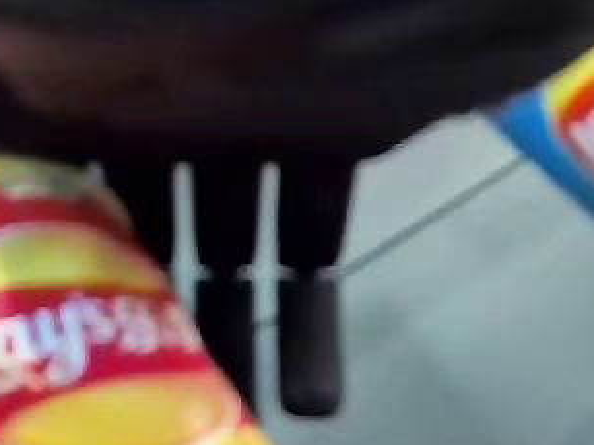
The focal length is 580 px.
### Give me the range from the camera to point (363,94). [millimetres] Tell me briefly.
Roughly 65 mm.

### Which is farther from the spot the photo was taken from, point (255,368) or point (443,255)? Answer in a sentence.
Point (443,255) sits farther back.

### What distance is there between point (301,348) and point (414,319) (millimetres)? Tell me briefly.
Straight line: 162 mm.

